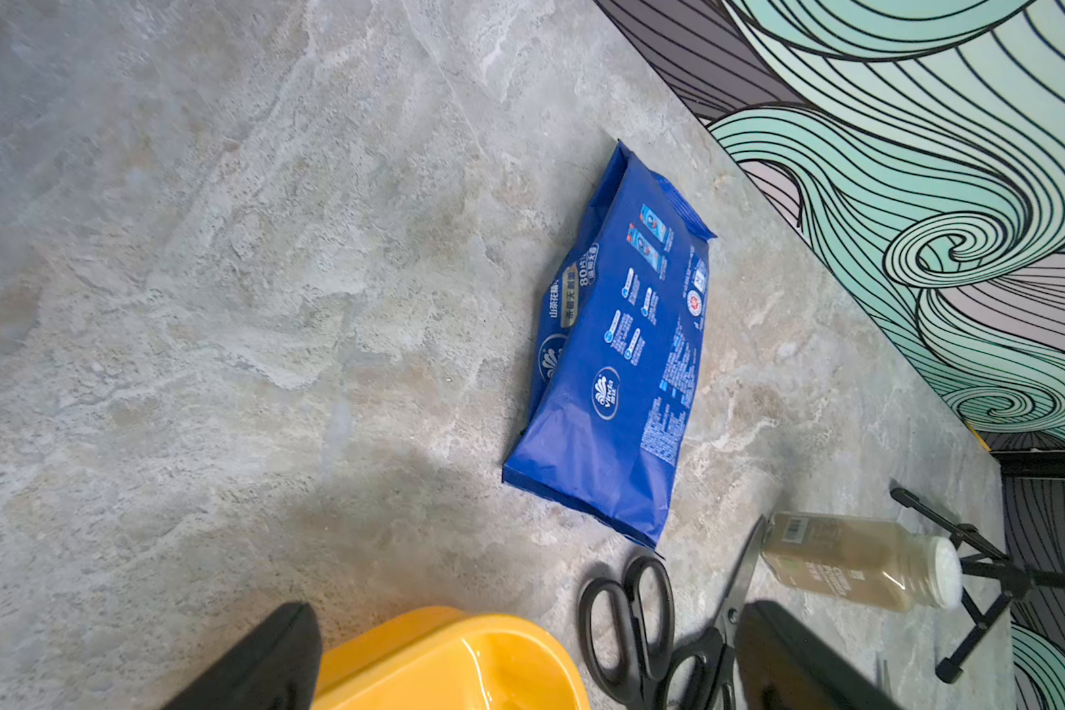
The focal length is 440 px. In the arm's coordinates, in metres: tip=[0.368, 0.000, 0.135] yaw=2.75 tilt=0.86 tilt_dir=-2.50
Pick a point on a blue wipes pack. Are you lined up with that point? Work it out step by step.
Blue wipes pack: pixel (595, 454)
Going straight down, the gripper lands at: (383, 552)
Gap right in the image ≈ 0.105 m
Gap up in the image ≈ 0.044 m
Image right, in the arm's axes = (cos(yaw), sin(yaw)) = (cos(2.75), sin(2.75)) = (-0.924, 0.382)
Image up, in the arm's axes = (-sin(yaw), cos(yaw)) = (-0.382, -0.924)
Move = gap right × image right + gap up × image up = 0.105 × (-0.924, 0.382) + 0.044 × (-0.382, -0.924) = (-0.114, -0.001) m
Target = tip + move = (0.368, 0.000) + (-0.114, -0.001) = (0.254, -0.001) m
Length of the move = √((-0.114)² + (-0.001)²) = 0.114 m
Lined up (within 0.02 m)? 0.114 ≥ 0.02, so no
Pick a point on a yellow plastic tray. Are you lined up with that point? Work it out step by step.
Yellow plastic tray: pixel (446, 684)
Going straight down, the gripper lands at: (383, 552)
Gap right in the image ≈ 0.031 m
Gap up in the image ≈ -0.055 m
Image right, in the arm's axes = (cos(yaw), sin(yaw)) = (cos(2.75), sin(2.75)) = (-0.924, 0.382)
Image up, in the arm's axes = (-sin(yaw), cos(yaw)) = (-0.382, -0.924)
Move = gap right × image right + gap up × image up = 0.031 × (-0.924, 0.382) + (-0.055) × (-0.382, -0.924) = (-0.008, 0.063) m
Target = tip + move = (0.368, 0.000) + (-0.008, 0.063) = (0.360, 0.063) m
Length of the move = √((-0.008)² + 0.063²) = 0.064 m
Lined up (within 0.02 m)? 0.064 ≥ 0.02, so no
